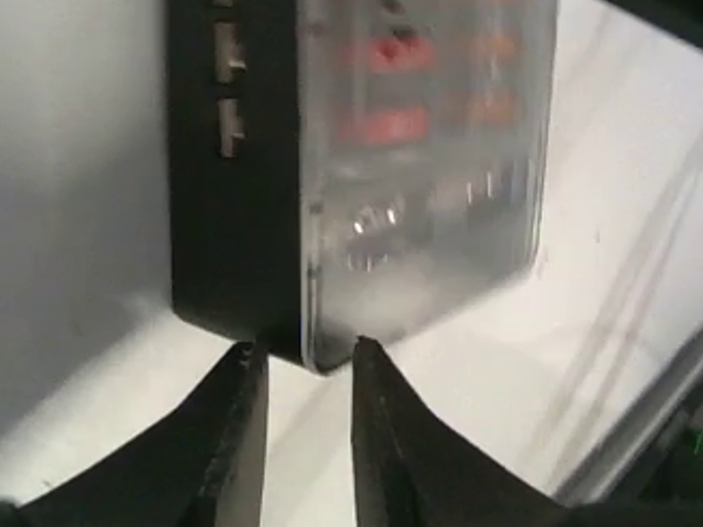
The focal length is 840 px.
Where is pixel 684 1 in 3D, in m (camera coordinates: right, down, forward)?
(0.048, -0.038, 0.122)

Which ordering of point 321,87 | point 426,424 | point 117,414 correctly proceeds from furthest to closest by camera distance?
point 117,414 → point 321,87 → point 426,424

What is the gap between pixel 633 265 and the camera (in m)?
0.380

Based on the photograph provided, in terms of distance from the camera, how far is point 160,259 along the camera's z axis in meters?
0.156

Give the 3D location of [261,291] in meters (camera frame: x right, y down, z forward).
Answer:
(-0.016, 0.005, 0.147)

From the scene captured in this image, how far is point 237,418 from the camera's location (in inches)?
4.08

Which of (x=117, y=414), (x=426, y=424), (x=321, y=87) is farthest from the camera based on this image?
(x=117, y=414)

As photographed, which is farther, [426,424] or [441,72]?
[441,72]

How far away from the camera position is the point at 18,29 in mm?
124

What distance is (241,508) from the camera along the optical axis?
3.69 inches

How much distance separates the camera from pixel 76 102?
134 millimetres

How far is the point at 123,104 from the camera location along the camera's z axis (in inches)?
5.58

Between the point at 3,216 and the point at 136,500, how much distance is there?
0.221ft

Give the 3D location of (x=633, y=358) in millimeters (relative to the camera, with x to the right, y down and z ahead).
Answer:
(133, 45, 408)

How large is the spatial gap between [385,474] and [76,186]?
7.8 centimetres

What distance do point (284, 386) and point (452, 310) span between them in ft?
0.140

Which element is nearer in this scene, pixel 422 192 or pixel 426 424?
pixel 426 424

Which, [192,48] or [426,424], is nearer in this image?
[426,424]

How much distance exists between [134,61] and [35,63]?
0.064 feet

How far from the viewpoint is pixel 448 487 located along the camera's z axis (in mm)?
84

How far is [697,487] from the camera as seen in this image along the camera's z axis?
0.450 m

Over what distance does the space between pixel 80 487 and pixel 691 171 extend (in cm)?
39.5

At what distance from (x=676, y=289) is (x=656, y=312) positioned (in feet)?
0.094
